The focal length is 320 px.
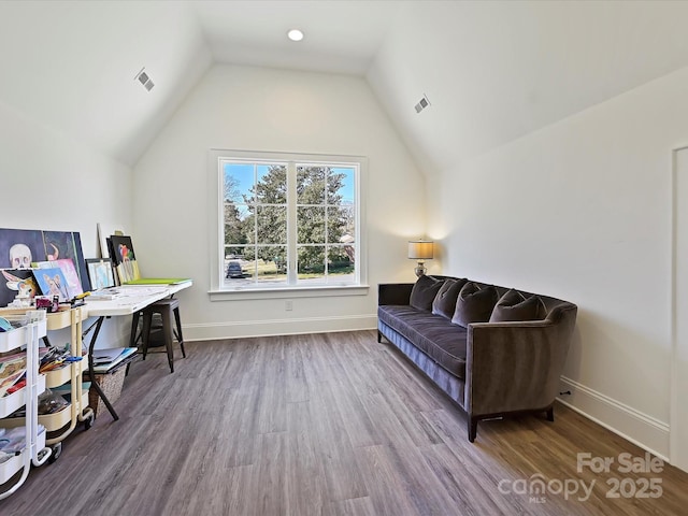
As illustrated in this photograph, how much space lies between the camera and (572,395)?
2.47 m

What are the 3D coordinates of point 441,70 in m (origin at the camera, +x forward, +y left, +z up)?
(3.20, -0.96, 1.85)

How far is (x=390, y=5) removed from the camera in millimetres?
3135

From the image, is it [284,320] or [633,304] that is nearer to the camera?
[633,304]

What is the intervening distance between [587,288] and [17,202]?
412 centimetres

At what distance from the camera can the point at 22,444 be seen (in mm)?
1724

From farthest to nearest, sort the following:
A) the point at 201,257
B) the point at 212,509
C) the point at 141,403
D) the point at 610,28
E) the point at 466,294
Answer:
1. the point at 201,257
2. the point at 466,294
3. the point at 141,403
4. the point at 610,28
5. the point at 212,509

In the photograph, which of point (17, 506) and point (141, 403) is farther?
point (141, 403)

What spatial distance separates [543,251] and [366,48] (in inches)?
118

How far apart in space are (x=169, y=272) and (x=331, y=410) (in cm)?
282

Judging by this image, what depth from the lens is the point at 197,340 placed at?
4145mm

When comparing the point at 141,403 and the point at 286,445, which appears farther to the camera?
the point at 141,403

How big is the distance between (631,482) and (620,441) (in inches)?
17.2

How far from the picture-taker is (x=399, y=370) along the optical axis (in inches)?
127

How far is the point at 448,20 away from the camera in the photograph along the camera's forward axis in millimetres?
2758

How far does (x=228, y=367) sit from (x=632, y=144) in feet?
12.3

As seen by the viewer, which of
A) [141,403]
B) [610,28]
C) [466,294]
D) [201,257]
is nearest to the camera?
[610,28]

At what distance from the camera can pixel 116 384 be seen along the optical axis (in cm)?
250

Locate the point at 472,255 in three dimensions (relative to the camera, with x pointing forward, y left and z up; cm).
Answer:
(381, -151, 3)

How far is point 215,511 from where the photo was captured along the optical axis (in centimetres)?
152

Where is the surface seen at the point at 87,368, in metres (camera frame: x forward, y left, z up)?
(2.29, 1.81, -0.78)

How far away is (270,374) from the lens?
3117 mm

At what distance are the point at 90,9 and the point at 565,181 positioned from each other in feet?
11.9
